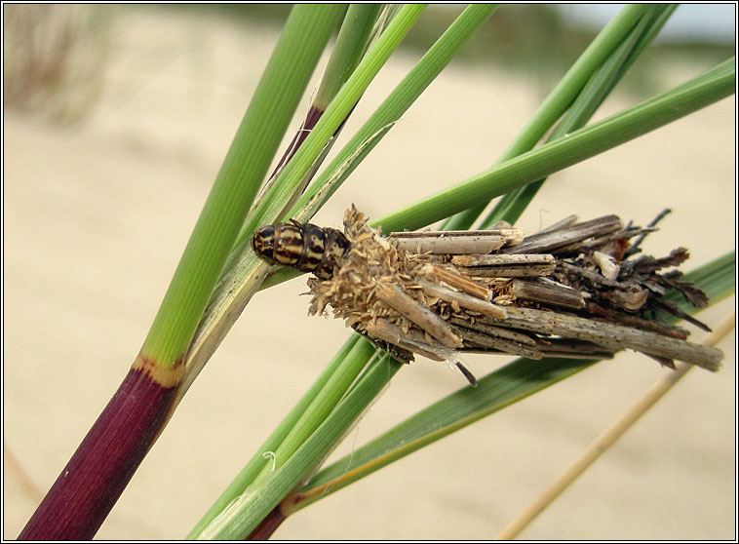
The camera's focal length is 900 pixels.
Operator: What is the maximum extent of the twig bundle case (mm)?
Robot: That's around 45 millimetres.
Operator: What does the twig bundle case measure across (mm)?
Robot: That'd be about 16 millimetres.
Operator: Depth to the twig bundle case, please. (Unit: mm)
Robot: Maybe 92 millimetres.
